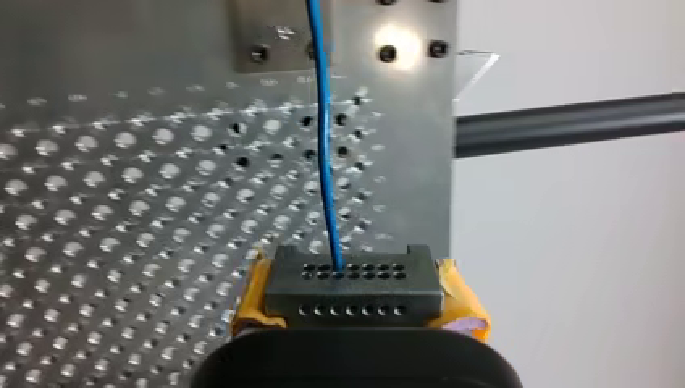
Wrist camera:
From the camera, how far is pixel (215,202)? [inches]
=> 11.4 inches
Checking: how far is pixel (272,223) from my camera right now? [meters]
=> 0.301 meters
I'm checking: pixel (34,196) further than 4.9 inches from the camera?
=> yes
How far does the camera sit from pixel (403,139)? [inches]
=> 11.8 inches
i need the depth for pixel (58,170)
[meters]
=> 0.266 meters
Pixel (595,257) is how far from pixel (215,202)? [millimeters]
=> 316 millimeters
